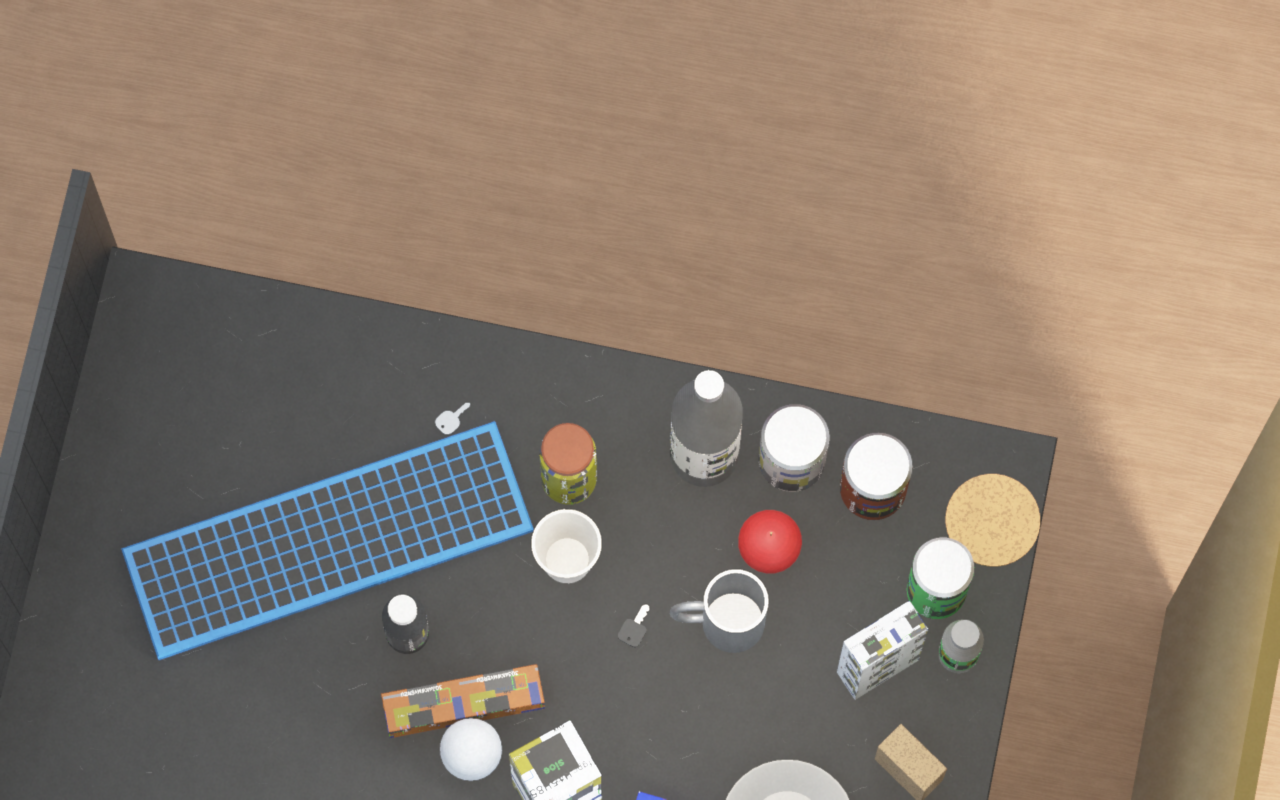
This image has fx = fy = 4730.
What is the depth value of the mug near <729, 611>? Give it in m.
Answer:
5.18 m
The ball width? Give it in m.
Answer:
0.07 m
Depth reading at the key near <450, 420>? Give it in m.
Answer:
5.24 m
